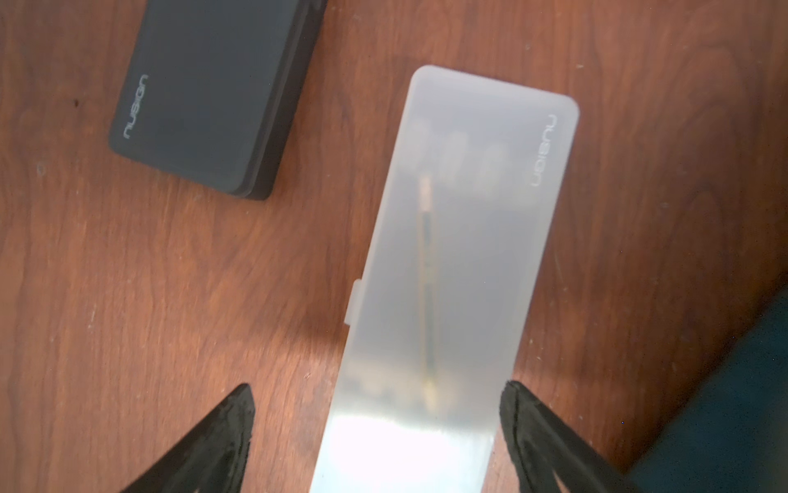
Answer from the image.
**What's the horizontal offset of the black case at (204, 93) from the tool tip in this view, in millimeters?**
Left: 81 millimeters.

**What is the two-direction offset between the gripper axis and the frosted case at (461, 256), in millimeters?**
Right: 34 millimeters and up: 30 millimeters.

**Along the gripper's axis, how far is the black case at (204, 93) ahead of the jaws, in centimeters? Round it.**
8 centimeters.

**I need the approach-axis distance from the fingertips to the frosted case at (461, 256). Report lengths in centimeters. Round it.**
4 centimeters.

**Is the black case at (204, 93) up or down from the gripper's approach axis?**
Up.

